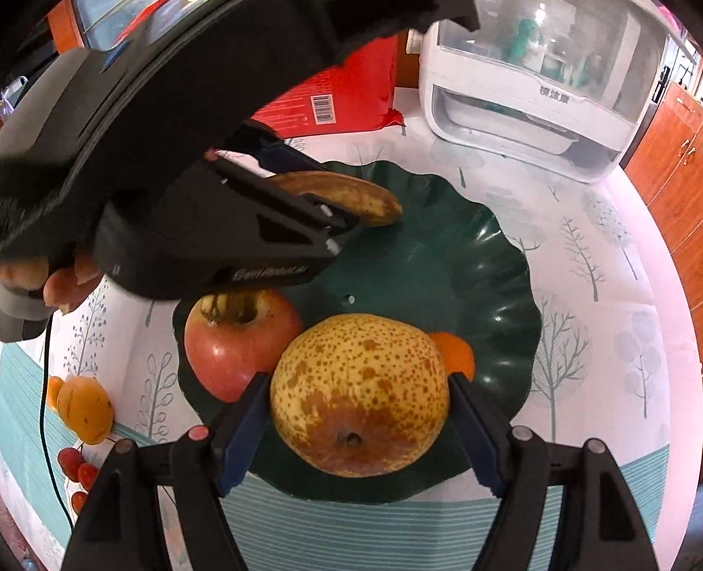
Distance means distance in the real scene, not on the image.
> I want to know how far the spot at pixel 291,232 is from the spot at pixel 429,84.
0.236 m
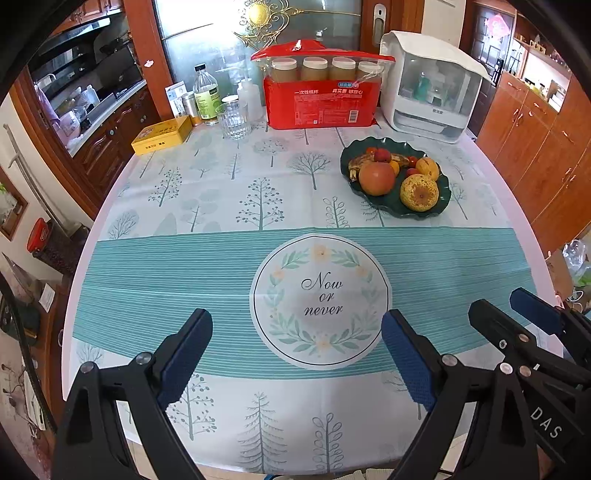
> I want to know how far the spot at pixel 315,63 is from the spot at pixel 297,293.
0.464 m
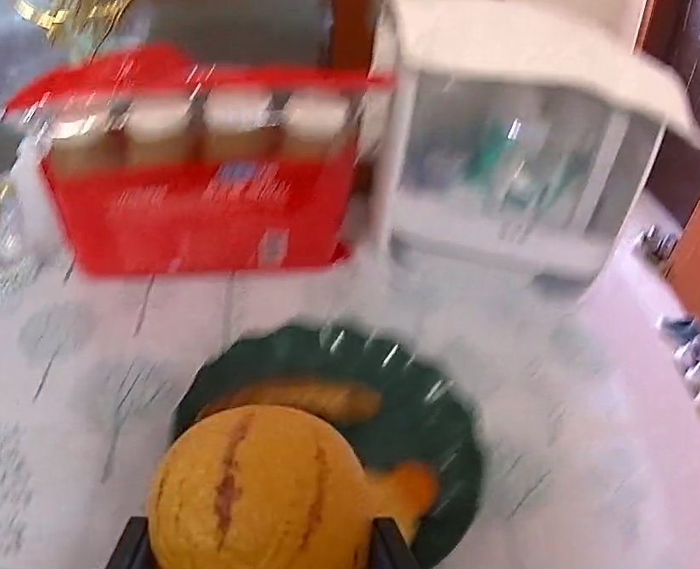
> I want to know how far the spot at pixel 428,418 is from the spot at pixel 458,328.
0.130 m
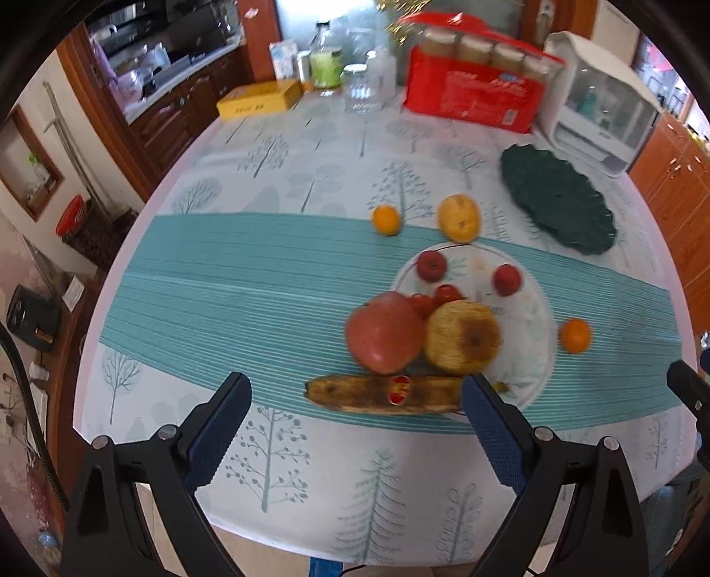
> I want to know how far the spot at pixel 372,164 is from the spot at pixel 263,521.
0.458 m
